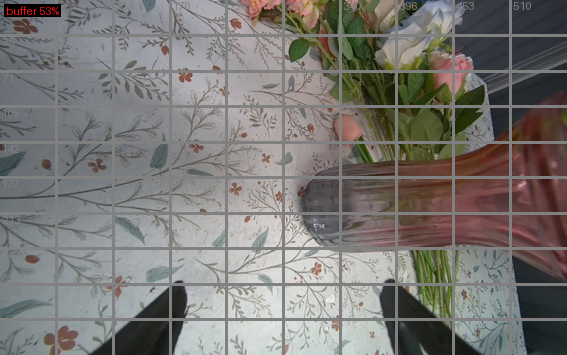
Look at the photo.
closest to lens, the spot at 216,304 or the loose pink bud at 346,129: The spot at 216,304.
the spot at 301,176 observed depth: 0.28 m.
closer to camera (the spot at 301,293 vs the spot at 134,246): The spot at 134,246.
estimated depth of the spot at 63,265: 0.16 m.
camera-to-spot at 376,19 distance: 0.31 m.
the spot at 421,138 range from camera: 0.33 m.
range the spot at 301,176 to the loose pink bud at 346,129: 0.09 m.
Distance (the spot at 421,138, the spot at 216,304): 0.37 m.
